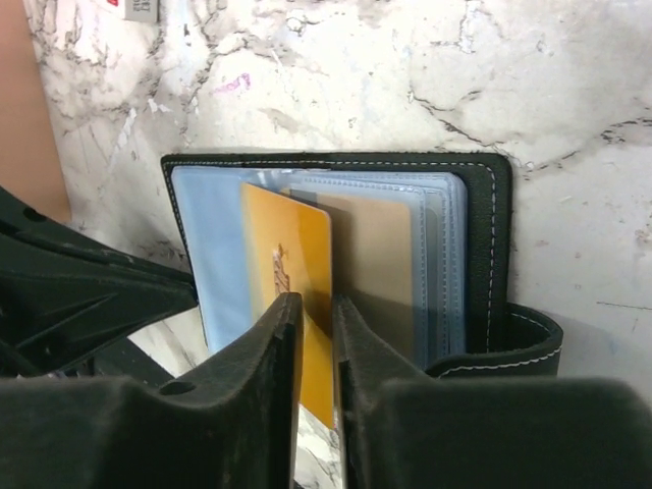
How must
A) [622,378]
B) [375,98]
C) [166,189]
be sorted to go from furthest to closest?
[166,189] > [375,98] > [622,378]

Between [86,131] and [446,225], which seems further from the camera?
[86,131]

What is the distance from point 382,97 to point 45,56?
0.825 feet

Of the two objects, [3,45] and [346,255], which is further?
[3,45]

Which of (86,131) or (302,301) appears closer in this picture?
(302,301)

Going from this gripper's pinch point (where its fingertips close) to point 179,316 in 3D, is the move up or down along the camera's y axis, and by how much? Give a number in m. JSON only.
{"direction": "down", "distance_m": 0.022}

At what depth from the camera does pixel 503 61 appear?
0.344ft

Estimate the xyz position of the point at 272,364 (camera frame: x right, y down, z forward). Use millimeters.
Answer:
(-11, 24, 89)

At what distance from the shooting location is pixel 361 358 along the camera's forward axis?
0.290ft

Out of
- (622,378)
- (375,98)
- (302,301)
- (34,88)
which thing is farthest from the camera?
(34,88)

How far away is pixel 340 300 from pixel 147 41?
152 millimetres

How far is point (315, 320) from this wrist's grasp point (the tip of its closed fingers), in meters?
0.009

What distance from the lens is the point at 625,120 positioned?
9.3cm

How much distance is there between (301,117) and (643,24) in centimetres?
9.8

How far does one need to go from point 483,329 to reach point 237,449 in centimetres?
8.8

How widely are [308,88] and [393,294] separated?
0.240 feet

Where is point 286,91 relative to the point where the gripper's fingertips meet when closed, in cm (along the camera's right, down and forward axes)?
(-1.1, -7.3, 0.4)

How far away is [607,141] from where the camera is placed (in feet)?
0.31

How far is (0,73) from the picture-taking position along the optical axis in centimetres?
27.2

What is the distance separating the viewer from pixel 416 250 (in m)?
0.13

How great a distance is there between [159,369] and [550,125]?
286mm

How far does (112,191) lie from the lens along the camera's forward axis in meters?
0.27

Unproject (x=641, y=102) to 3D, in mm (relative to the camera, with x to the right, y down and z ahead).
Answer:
(65, -30, 90)

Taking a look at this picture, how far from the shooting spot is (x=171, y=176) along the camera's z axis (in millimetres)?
203

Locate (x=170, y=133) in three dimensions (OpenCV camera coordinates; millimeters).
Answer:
(-73, -52, 208)

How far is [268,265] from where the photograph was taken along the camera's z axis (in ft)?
0.56

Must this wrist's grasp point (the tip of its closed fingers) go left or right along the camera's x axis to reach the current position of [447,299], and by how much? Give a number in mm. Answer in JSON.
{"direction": "right", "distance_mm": 38}
